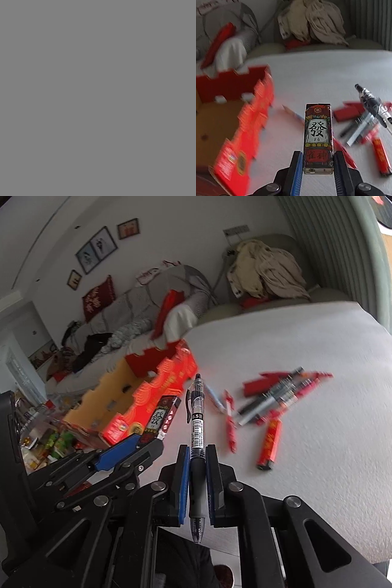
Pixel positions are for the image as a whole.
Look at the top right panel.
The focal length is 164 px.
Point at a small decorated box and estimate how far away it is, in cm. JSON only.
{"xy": [317, 138], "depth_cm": 13.1}
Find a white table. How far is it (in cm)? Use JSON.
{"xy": [374, 82], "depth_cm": 46.2}
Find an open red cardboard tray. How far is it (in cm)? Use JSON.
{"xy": [214, 130], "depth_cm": 31.0}
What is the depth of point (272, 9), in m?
1.519
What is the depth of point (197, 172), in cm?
14.9
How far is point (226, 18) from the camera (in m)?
1.253
